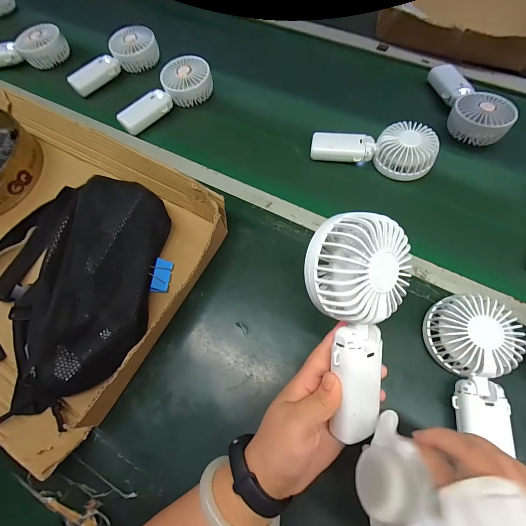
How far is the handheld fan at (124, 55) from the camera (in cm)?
57.0
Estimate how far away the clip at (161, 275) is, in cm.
38.0
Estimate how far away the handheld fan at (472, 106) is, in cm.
48.6
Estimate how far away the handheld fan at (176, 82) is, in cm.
52.3
